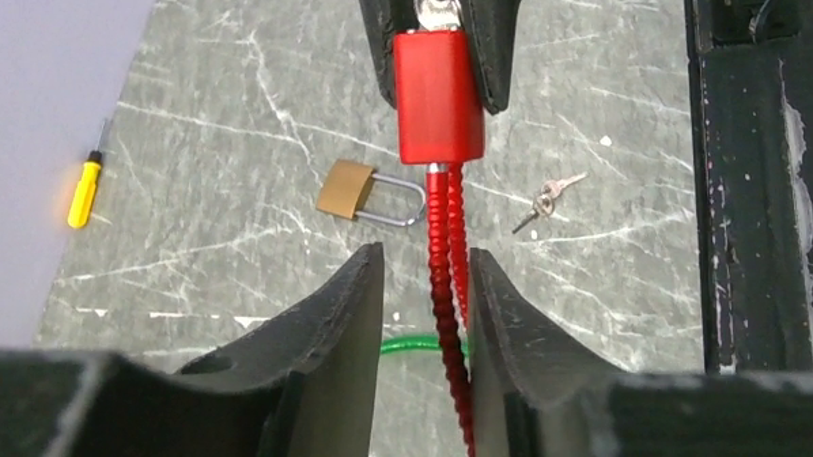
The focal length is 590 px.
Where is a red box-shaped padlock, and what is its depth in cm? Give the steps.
Location: (439, 106)
Edge pixels: (435, 32), (444, 162)
Apparent size = √((444 − 435)² + (162 − 32)²) = 130 px
Actual size ≈ 3.0 cm
Depth = focal length × actual size ÷ apparent size = 590 × 3.0 ÷ 130 = 13.6 cm
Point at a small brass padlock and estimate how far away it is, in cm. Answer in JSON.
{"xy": [351, 177], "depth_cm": 58.5}
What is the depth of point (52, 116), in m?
0.696
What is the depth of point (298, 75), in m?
0.686
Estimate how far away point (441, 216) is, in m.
0.138
